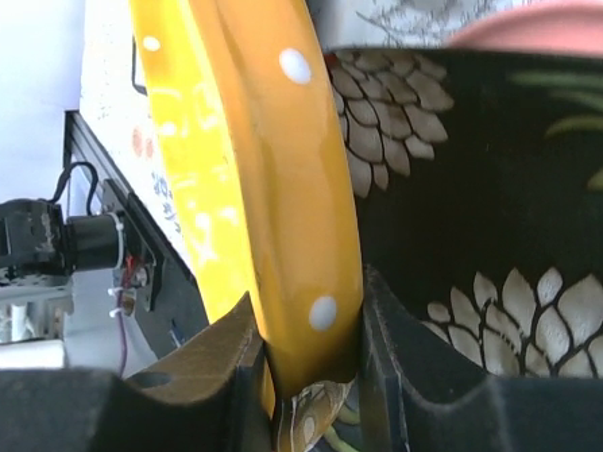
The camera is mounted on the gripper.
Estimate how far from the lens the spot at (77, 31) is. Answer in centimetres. 76.3 cm
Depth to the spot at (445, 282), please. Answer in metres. 0.212 m
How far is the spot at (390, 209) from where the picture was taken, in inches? 9.2 in
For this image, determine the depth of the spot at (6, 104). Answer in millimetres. 764 mm
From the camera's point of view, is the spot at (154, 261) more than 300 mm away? Yes
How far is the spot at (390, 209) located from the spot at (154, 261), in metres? 0.362 m
